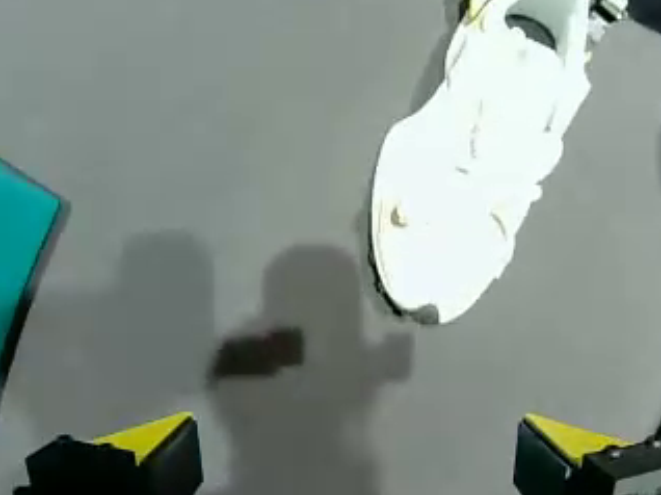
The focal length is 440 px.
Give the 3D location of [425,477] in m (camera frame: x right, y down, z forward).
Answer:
(0.074, 0.190, 0.322)

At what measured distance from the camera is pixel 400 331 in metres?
0.328

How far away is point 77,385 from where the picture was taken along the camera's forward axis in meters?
0.293

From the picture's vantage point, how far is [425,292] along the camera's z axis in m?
0.275

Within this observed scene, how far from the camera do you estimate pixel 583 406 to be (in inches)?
13.56

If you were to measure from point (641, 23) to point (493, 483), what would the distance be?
0.548 meters

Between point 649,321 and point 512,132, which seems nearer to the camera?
point 512,132

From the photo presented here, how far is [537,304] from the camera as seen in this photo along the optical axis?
13.56 inches

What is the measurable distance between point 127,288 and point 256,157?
5.40 inches

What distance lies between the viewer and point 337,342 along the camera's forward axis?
0.321m

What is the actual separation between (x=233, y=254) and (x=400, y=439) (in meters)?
0.192

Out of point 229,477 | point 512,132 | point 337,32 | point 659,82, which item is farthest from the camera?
point 659,82

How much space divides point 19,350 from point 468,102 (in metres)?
0.384

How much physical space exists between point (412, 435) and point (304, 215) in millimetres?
192

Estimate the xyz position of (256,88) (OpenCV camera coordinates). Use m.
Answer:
(-0.059, -0.124, 0.326)

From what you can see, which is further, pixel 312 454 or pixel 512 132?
pixel 312 454

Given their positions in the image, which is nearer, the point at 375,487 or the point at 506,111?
the point at 506,111

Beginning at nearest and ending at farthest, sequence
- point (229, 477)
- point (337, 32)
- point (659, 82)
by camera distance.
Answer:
point (229, 477)
point (337, 32)
point (659, 82)

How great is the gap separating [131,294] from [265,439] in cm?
14.7

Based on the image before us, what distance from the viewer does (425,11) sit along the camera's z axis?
1.145 ft

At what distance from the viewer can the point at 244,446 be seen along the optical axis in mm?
307

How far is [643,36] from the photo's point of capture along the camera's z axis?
0.388 m

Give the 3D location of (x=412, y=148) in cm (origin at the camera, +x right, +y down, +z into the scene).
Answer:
(5.4, -6.7, 28.7)
